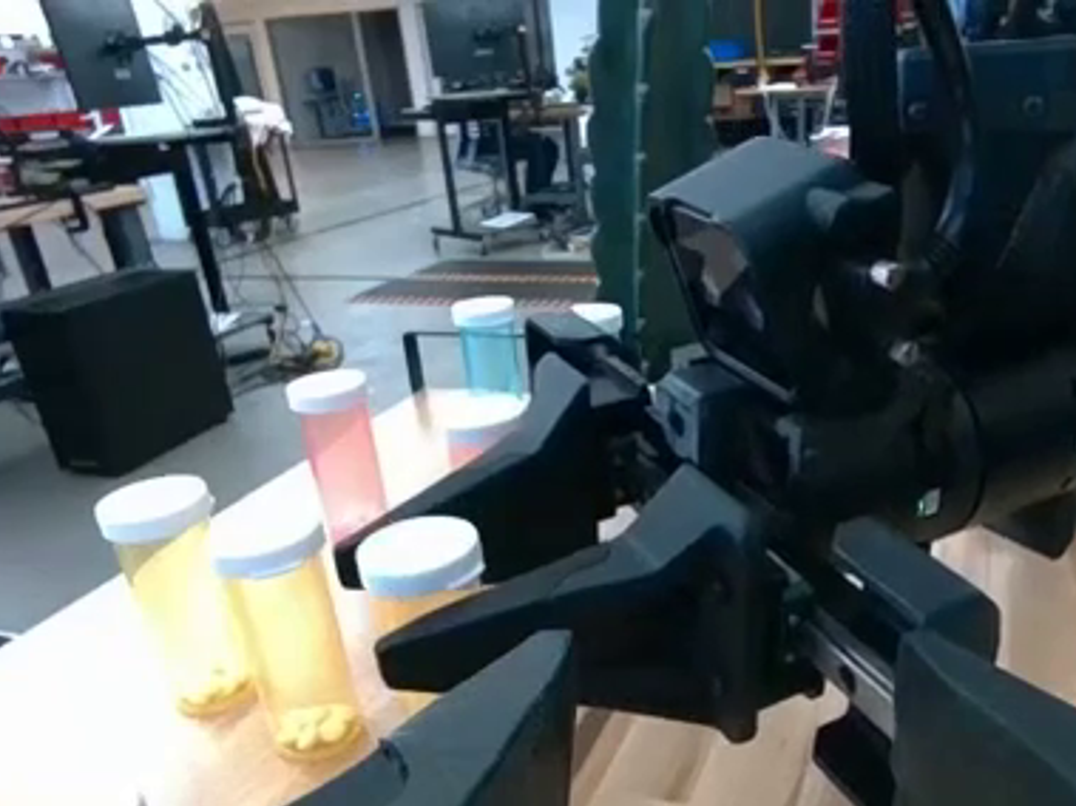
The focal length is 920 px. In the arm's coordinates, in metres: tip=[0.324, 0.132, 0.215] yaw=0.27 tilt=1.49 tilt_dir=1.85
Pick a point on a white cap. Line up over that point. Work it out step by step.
White cap: at (421, 554)
Going straight down, the gripper lands: below the image
Error right in the image ≈ -0.065 m
Error up in the image ≈ 0.083 m
Image right, in the arm's axes = (cos(yaw), sin(yaw)) = (cos(0.27), sin(0.27)) = (0.964, 0.267)
Image up, in the arm's axes = (-sin(yaw), cos(yaw)) = (-0.267, 0.964)
Move = error right * image right + error up * image up = -0.065 * (0.964, 0.267) + 0.083 * (-0.267, 0.964) = (-0.085, 0.063) m
Target = tip + move = (0.324, 0.132) + (-0.085, 0.063) = (0.239, 0.195) m
Length of the move = sqrt((-0.085)^2 + 0.063^2) = 0.106 m
Lined up already (within 0.02 m)? 0.106 >= 0.02, so no
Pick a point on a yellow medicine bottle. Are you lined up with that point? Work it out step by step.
Yellow medicine bottle: at (157, 512)
Going straight down, the gripper lands: below the image
Error right in the image ≈ -0.141 m
Error up in the image ≈ 0.115 m
Image right, in the arm's axes = (cos(yaw), sin(yaw)) = (cos(0.27), sin(0.27)) = (0.964, 0.267)
Image up, in the arm's axes = (-sin(yaw), cos(yaw)) = (-0.267, 0.964)
Move = error right * image right + error up * image up = -0.141 * (0.964, 0.267) + 0.115 * (-0.267, 0.964) = (-0.167, 0.073) m
Target = tip + move = (0.324, 0.132) + (-0.167, 0.073) = (0.157, 0.205) m
Length of the move = sqrt((-0.167)^2 + 0.073^2) = 0.182 m
Lined up (within 0.02 m)? 0.182 >= 0.02, so no
